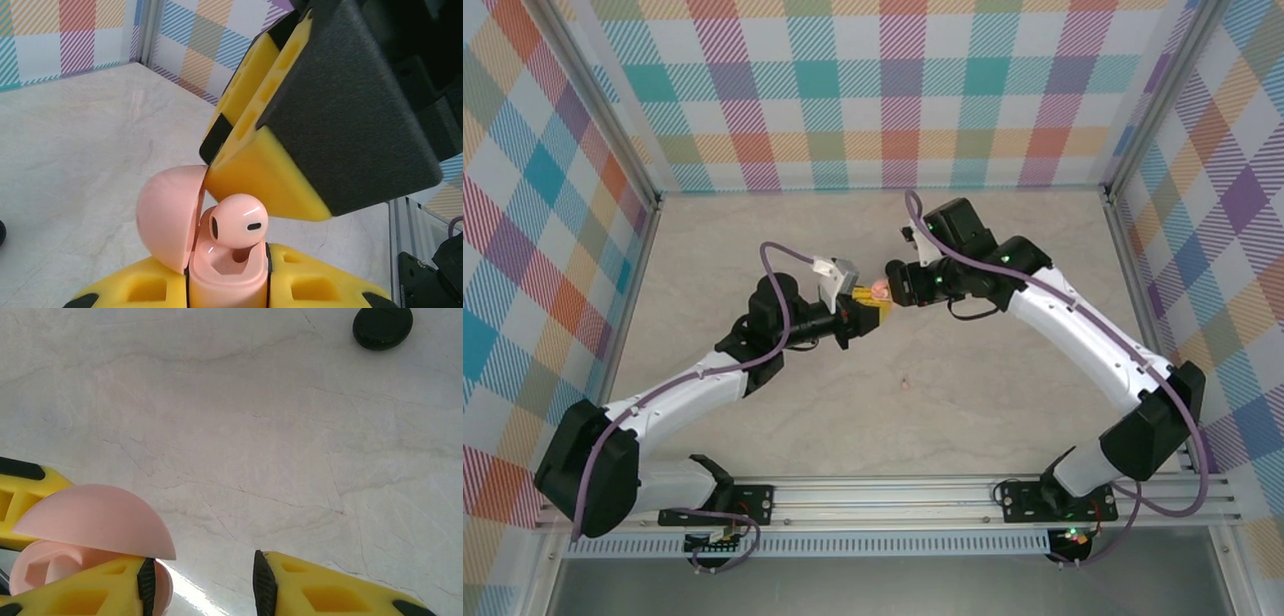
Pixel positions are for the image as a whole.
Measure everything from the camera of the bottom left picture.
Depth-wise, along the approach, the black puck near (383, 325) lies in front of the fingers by 246 millimetres.
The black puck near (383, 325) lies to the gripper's right.
